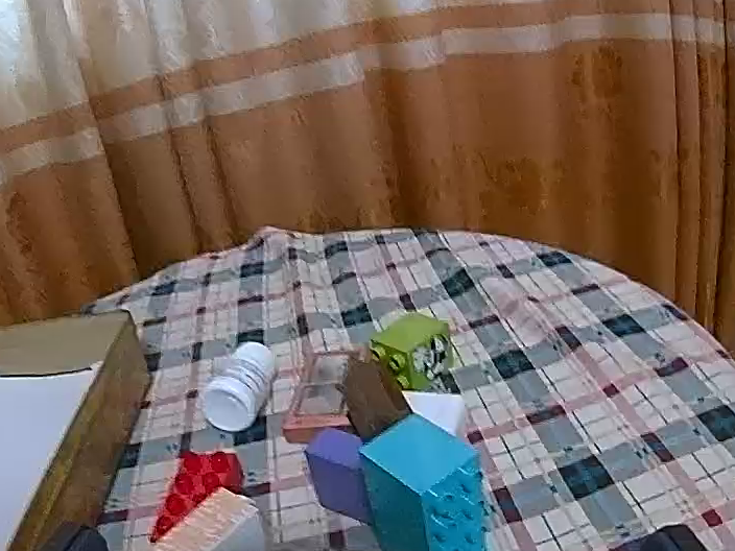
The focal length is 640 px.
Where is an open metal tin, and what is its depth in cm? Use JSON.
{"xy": [114, 396], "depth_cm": 37.5}
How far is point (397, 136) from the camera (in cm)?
74.1
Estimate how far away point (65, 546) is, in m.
0.091
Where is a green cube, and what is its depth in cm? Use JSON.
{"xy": [412, 352], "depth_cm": 37.2}
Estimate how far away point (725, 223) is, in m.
0.849
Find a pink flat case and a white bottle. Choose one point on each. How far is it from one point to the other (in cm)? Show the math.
Pink flat case: pixel (326, 389), depth ≈ 37.5 cm
White bottle: pixel (239, 389), depth ≈ 36.4 cm
Difference across the image ≈ 4.9 cm
Depth difference = 37.5 − 36.4 = 1.1 cm
Distance = √(difference across the image² + depth difference²) = √(4.9² + 1.1²) = 5.0 cm
